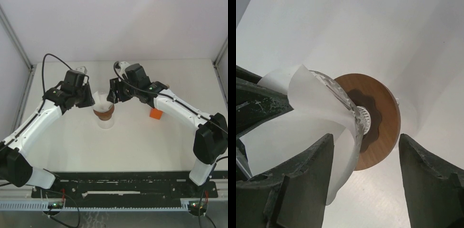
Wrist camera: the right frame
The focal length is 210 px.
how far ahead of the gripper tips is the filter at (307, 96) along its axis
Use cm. 1.4 centimetres forward.
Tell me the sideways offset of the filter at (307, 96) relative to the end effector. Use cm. Around 3.8 centimetres to the left.
